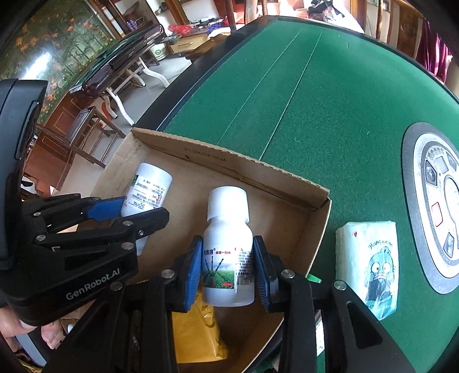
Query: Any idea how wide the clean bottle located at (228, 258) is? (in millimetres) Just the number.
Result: 32
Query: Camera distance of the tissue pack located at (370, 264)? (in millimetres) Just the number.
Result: 86
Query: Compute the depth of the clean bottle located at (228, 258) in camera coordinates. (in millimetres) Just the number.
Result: 103
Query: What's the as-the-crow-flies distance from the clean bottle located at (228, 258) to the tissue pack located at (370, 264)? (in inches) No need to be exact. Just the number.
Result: 4
